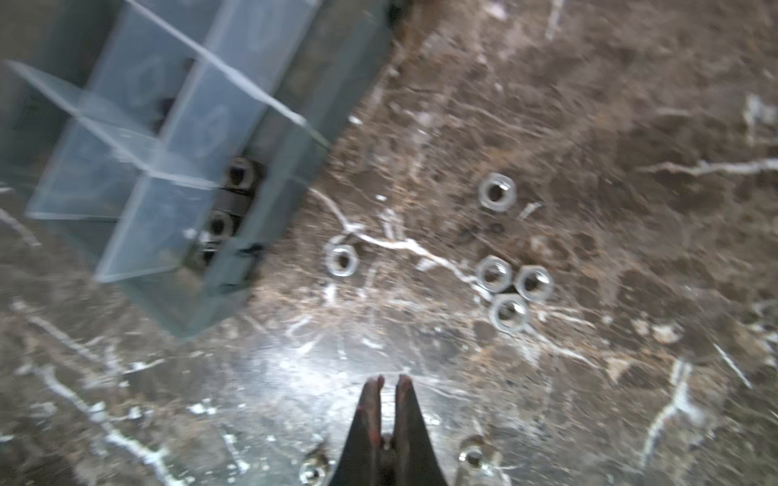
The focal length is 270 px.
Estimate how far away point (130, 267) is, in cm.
18.1
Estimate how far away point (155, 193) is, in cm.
16.8
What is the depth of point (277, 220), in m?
0.188
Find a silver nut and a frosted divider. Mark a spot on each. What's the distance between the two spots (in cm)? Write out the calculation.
Silver nut: pixel (492, 269), depth: about 18.5 cm
Frosted divider: pixel (158, 228), depth: about 18.4 cm
Gap in the image plane: about 22.8 cm
Depth gap = 18.5 - 18.4 = 0.1 cm
Straight-line distance = sqrt(gap in the image plane^2 + depth gap^2) = sqrt(22.8^2 + 0.1^2) = 22.8 cm
